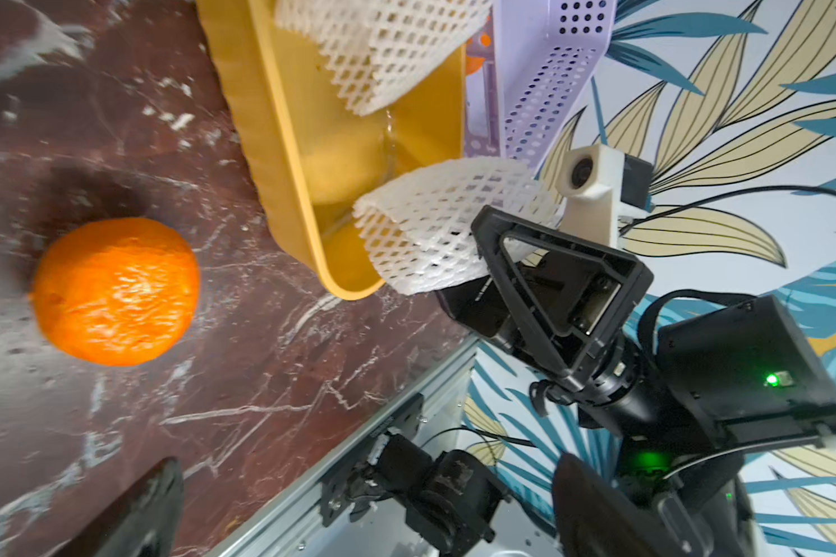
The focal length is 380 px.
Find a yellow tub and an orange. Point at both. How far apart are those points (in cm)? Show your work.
Yellow tub: at (317, 158), depth ≈ 26.9 cm
Orange: at (115, 289), depth ≈ 15.3 cm
Gap across the image ≈ 10.3 cm
Depth gap = 26.9 - 15.3 = 11.6 cm
Distance = sqrt(gap across the image^2 + depth gap^2) = sqrt(10.3^2 + 11.6^2) = 15.5 cm
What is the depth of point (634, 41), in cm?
50.3
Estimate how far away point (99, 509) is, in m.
0.219
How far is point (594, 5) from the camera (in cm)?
49.0
